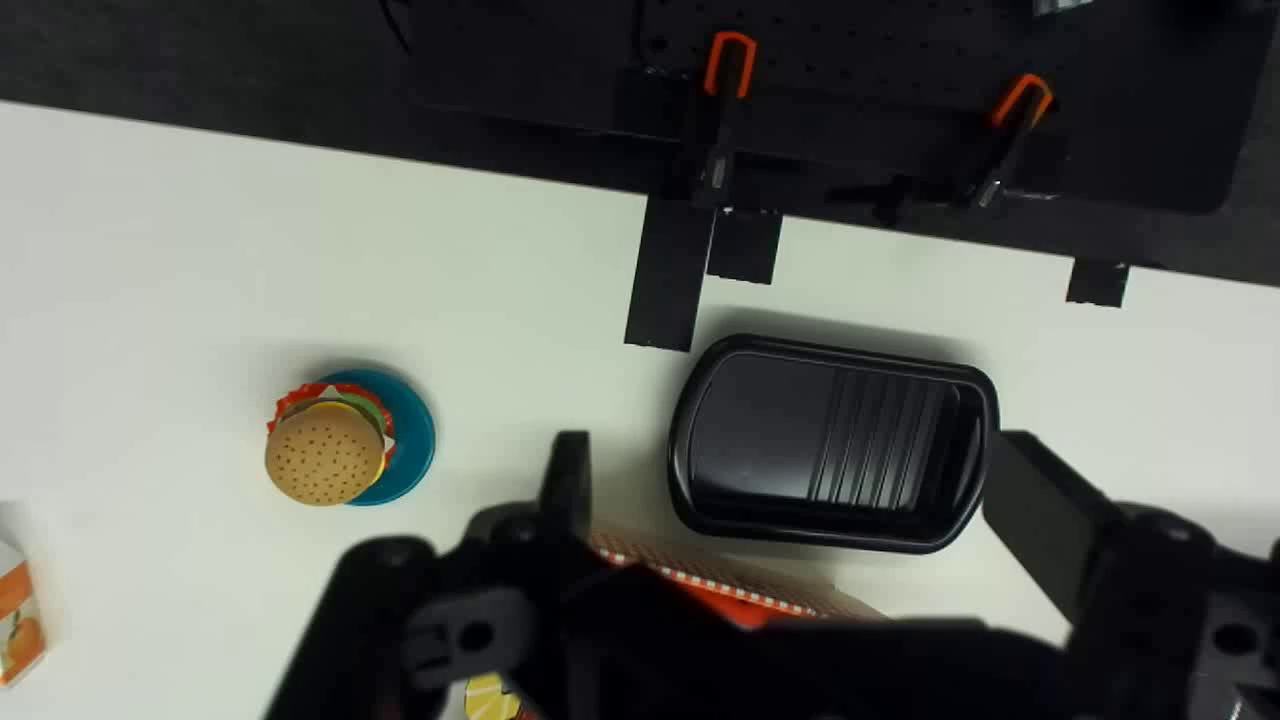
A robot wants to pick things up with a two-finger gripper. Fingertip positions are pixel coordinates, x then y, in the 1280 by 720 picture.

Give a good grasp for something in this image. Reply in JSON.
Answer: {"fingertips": [[962, 125], [1021, 173]]}

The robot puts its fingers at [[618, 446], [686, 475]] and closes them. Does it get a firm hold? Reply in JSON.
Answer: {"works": false, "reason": "off_balance"}

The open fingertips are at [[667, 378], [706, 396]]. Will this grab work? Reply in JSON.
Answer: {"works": true}

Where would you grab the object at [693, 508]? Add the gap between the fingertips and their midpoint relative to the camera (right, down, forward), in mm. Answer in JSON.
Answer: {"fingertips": [[838, 383], [854, 325]], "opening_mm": 46, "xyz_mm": [153, -6, 555]}

